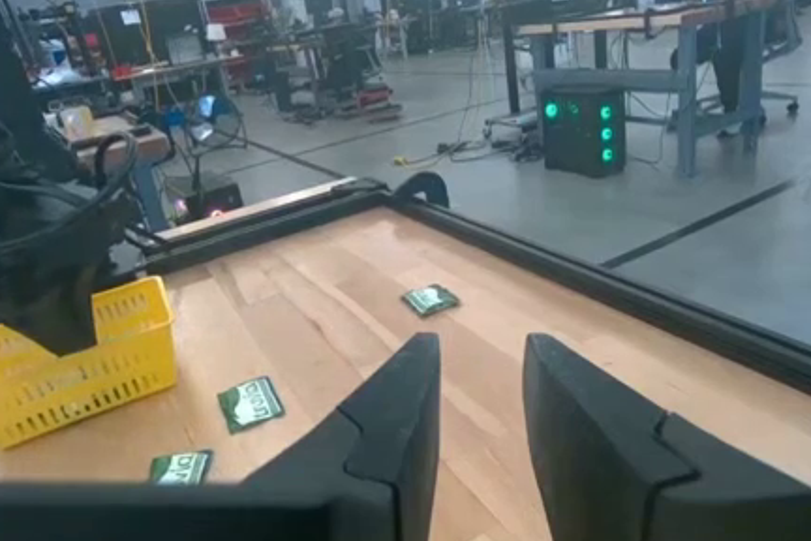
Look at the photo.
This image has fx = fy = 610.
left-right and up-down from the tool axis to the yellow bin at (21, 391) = left 11.4 inches, then down 6.7 inches
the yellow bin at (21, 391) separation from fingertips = 16.8 inches
